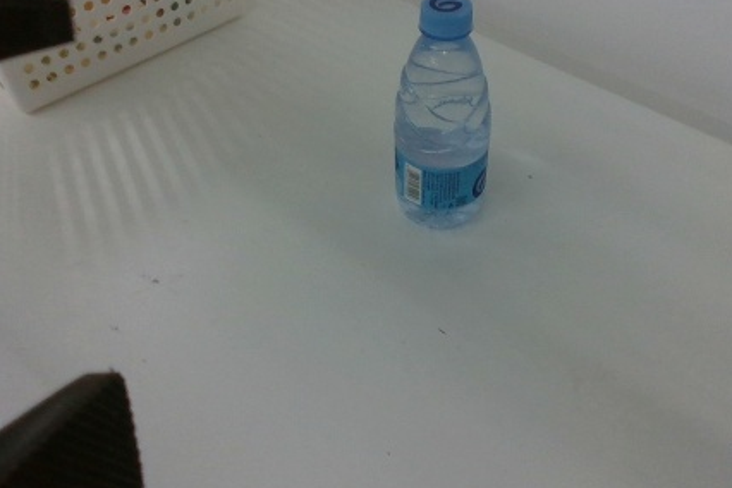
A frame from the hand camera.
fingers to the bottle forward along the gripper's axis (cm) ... 40.0
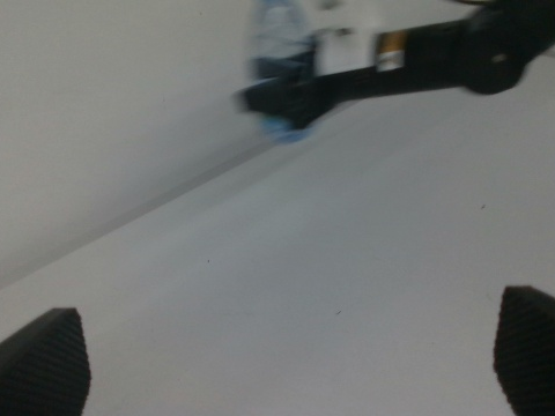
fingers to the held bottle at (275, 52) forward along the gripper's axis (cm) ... 38.6
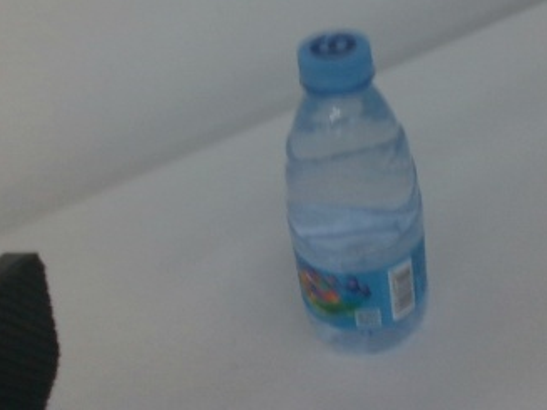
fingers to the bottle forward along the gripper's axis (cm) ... 19.4
